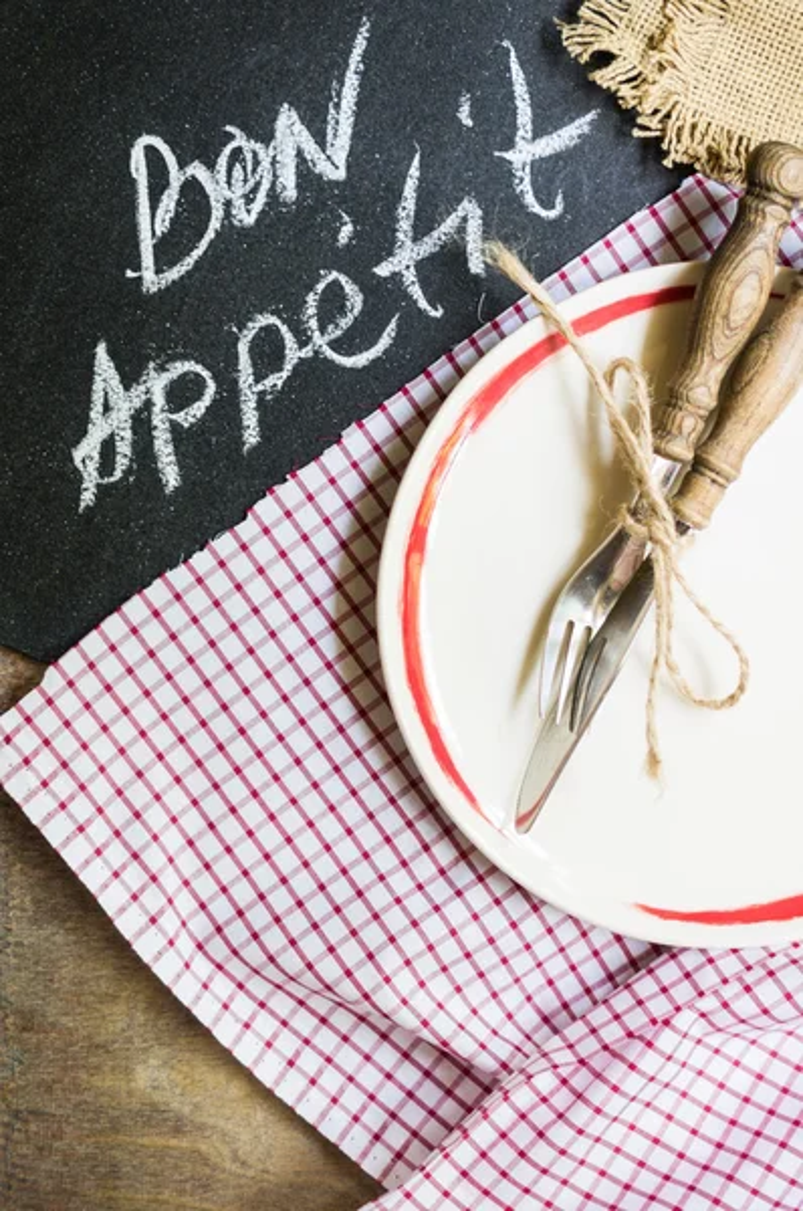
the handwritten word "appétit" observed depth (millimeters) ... 619
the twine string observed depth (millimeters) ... 572
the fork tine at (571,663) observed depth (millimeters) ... 596
